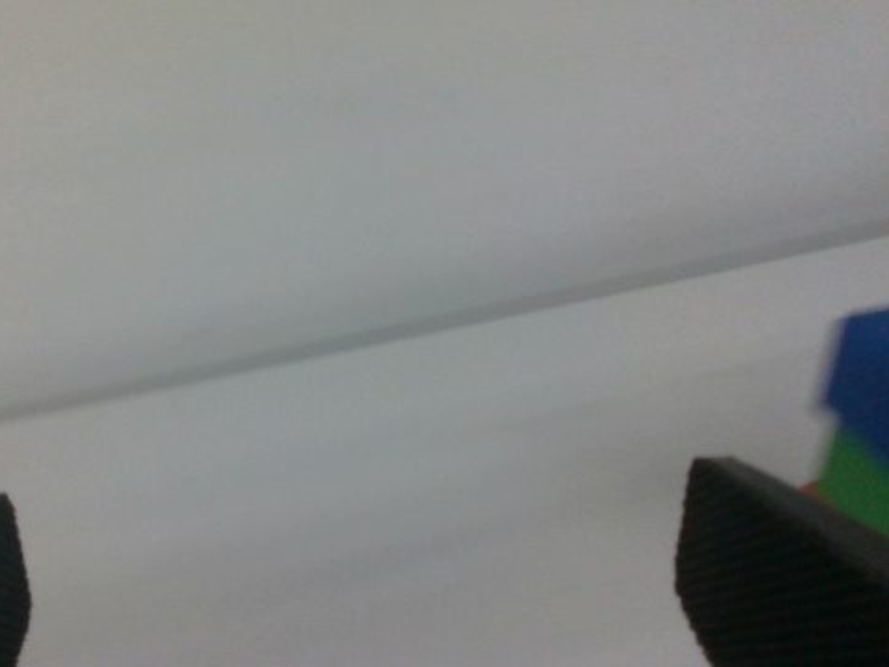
> Along the gripper's pointing direction, would the green cube at (869, 477) lie beyond a 140 mm advance? Answer yes or no.
Yes.
> Figure out the distance from the fingertips to the blue cube at (876, 371). Roughly is fine. Reply in plain English.
It measures 323 mm.
> Looking at this frame, should the TCP go left to align with the green cube at (869, 477)? Answer yes or no.
No.
